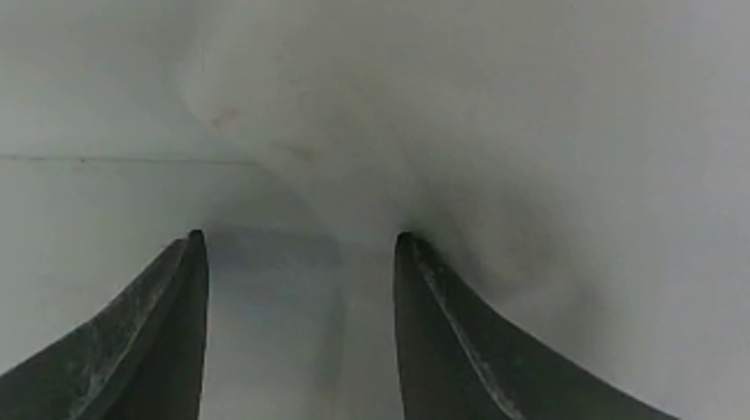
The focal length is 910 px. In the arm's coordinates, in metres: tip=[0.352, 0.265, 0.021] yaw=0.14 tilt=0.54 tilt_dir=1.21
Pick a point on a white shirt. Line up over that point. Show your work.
White shirt: at (686, 45)
Going straight down, the gripper lands at: (284, 240)
Gap right in the image ≈ 0.073 m
Gap up in the image ≈ 0.030 m
Image right, in the arm's axes = (cos(yaw), sin(yaw)) = (cos(0.14), sin(0.14)) = (0.990, 0.140)
Image up, in the arm's axes = (-sin(yaw), cos(yaw)) = (-0.140, 0.990)
Move = gap right × image right + gap up × image up = 0.073 × (0.990, 0.140) + 0.030 × (-0.140, 0.990) = (0.068, 0.040) m
New position = tip + move = (0.352, 0.265) + (0.068, 0.040) = (0.420, 0.305) m
Distance to move = √(0.068² + 0.040²) = 0.079 m
Lined up before the move (within 0.02 m)? 0.079 ≥ 0.02, so no
